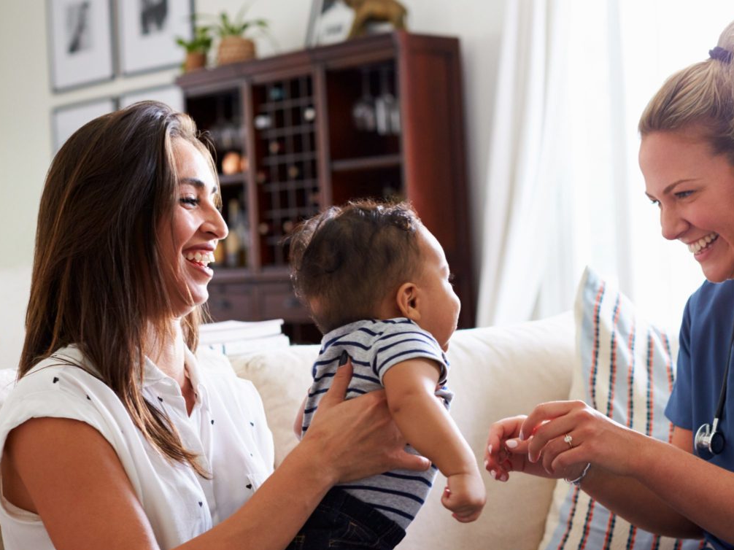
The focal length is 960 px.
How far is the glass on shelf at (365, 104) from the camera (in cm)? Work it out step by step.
Endpoints: (364, 69), (370, 131)
True span ≈ 26.8 cm
Span in pixels = √((370 - 364)² + (131 - 69)²) = 62 px
Depth = focal length · true span / span in pixels = 960 · 26.8 / 62 = 415.0 cm
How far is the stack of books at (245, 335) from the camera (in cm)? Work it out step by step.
Endpoints: (199, 345), (288, 337)
True span ≈ 19.5 cm
Span in pixels = √((288 - 199)² + (345 - 337)²) = 89 px
Depth = focal length · true span / span in pixels = 960 · 19.5 / 89 = 210.3 cm
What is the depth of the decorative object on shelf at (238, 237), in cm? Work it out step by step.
Endpoints: (236, 198), (236, 267)
True span ≈ 33.2 cm
Span in pixels = 267 - 198 = 69 px
Depth = focal length · true span / span in pixels = 960 · 33.2 / 69 = 461.9 cm
